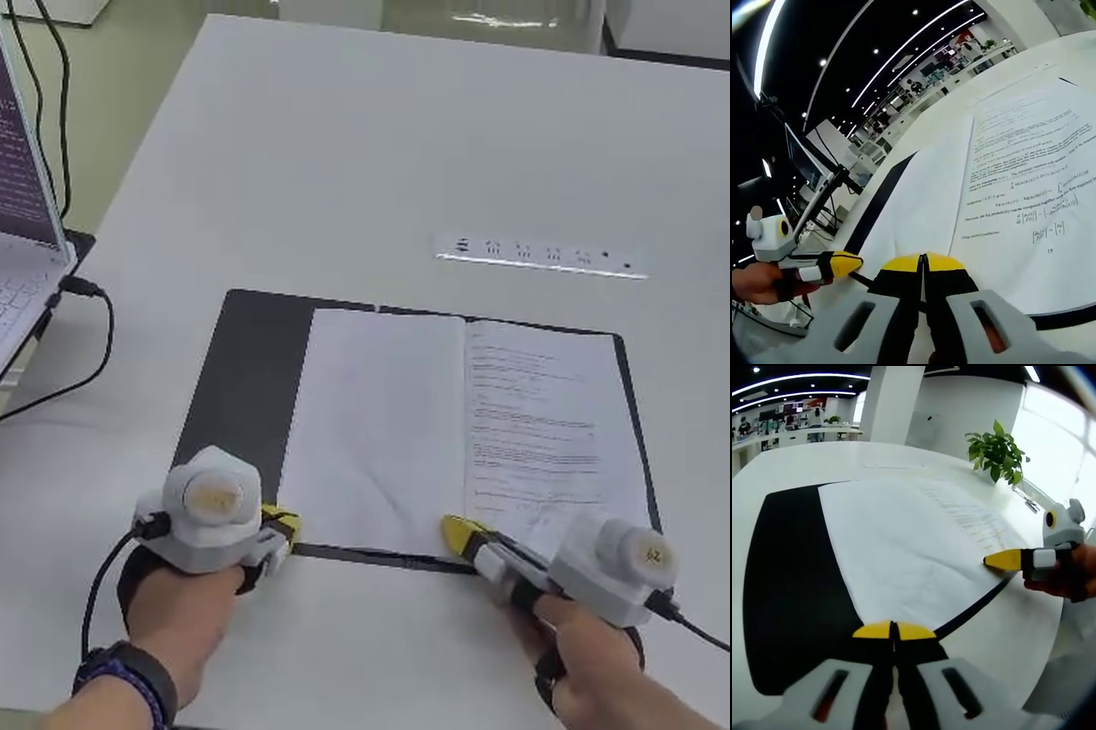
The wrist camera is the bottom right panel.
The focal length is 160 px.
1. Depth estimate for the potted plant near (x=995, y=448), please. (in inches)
26.5 inches.
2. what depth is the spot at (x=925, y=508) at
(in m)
0.271 meters.
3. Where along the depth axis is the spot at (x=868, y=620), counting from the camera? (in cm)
11.6 centimeters.
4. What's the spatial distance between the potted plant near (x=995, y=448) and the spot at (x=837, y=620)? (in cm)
97.5 centimeters.
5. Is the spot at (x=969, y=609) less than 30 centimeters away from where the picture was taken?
Yes.
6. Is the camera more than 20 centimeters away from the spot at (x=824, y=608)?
No.
